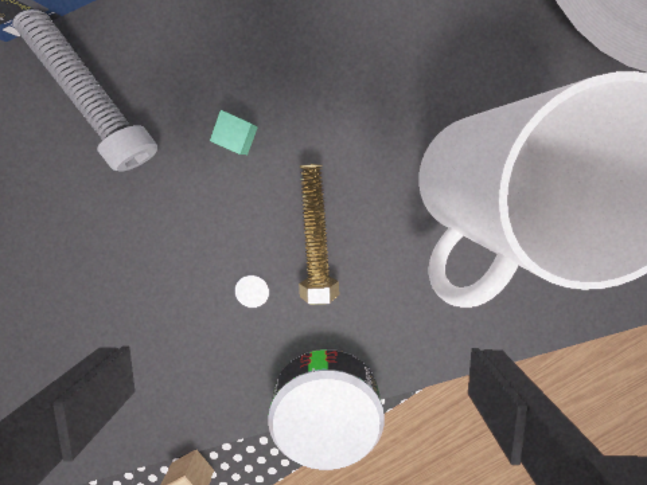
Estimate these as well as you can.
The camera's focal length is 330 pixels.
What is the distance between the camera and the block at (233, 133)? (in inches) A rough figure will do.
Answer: About 8 inches.
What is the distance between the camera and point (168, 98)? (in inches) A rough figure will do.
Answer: About 9 inches.
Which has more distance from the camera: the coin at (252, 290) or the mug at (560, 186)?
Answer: The coin.
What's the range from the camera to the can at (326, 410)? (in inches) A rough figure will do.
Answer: About 9 inches.
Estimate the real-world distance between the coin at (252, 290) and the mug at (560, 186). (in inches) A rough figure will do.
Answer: About 9 inches.
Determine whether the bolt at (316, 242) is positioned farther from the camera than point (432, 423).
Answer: No.
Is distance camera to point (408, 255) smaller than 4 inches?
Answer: No.
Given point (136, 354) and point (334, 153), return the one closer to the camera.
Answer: Point (334, 153).
